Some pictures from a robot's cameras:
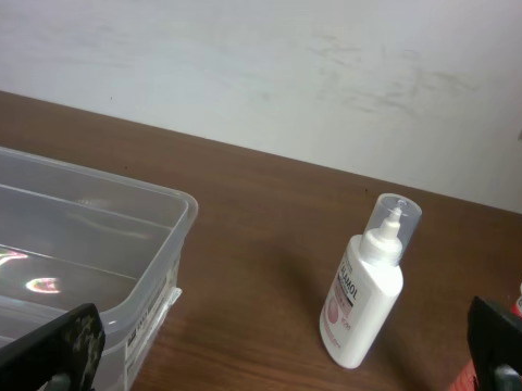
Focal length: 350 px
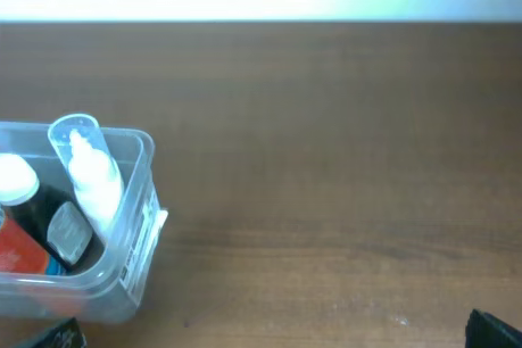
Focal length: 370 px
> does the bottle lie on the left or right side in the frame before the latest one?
right
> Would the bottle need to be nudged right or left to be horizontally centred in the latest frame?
right
